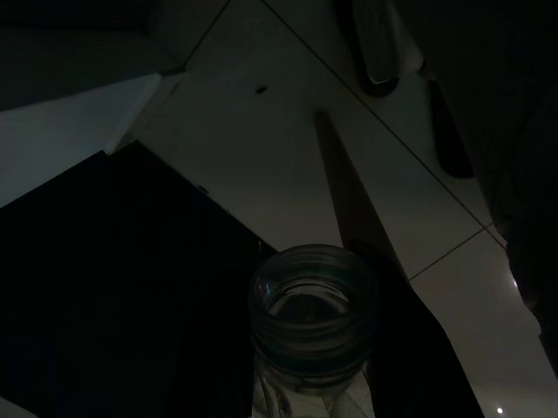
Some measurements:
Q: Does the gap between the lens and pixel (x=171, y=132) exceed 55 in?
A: No.
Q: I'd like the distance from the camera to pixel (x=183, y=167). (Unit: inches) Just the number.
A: 25.5
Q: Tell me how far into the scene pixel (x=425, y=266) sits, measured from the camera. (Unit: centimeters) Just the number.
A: 68.9
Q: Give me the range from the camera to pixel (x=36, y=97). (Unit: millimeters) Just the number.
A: 273
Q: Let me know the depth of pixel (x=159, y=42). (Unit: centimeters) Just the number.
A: 54.6
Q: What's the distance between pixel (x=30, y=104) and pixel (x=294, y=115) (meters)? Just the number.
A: 0.383
